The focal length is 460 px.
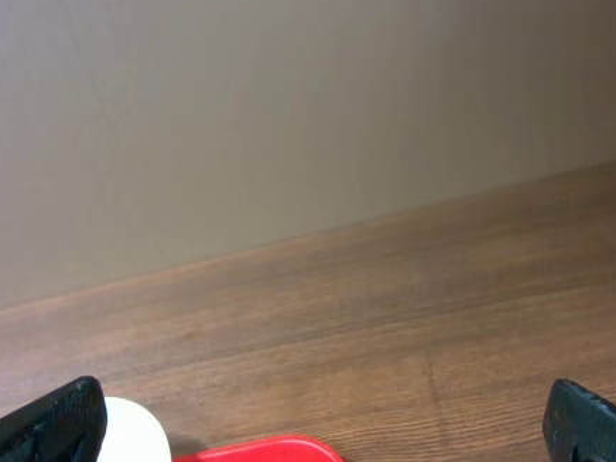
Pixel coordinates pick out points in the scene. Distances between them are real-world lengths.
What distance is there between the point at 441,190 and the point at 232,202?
0.280 m

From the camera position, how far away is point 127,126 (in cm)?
56.5

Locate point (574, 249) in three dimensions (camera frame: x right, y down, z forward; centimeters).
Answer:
(26.7, 1.8, 44.7)

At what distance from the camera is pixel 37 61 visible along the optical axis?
53.2cm

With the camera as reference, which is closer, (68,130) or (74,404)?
(74,404)

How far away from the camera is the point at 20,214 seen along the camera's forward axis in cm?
60.8

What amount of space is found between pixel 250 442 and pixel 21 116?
482 millimetres

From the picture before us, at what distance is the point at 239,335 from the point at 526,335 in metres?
0.262

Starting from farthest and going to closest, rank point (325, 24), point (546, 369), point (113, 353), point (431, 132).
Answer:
1. point (431, 132)
2. point (325, 24)
3. point (113, 353)
4. point (546, 369)

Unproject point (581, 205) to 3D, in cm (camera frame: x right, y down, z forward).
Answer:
(31.8, -3.0, 51.7)

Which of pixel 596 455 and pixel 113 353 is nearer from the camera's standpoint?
pixel 596 455

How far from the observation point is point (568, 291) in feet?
1.285

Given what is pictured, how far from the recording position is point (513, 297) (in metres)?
0.402

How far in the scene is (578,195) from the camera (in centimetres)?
54.0

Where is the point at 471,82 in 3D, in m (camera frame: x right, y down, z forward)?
(0.202, -0.184, 0.558)

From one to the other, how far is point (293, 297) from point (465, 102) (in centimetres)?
32.5

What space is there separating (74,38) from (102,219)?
0.221 meters

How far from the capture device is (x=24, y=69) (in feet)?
1.755

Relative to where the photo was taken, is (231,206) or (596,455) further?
(231,206)

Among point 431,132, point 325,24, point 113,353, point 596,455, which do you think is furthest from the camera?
point 431,132

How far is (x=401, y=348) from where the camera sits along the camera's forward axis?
38.0cm

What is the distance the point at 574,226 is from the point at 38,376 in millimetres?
587

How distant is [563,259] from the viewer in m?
0.435
